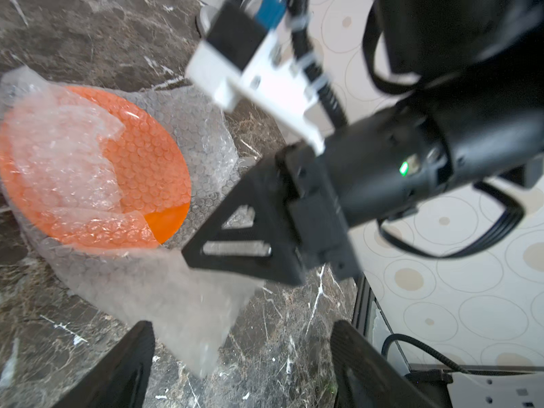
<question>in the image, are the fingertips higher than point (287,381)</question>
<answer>yes</answer>
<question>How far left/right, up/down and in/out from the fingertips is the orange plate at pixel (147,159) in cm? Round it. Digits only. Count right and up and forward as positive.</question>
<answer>[-10, +2, +17]</answer>
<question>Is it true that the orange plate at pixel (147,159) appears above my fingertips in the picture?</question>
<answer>yes</answer>
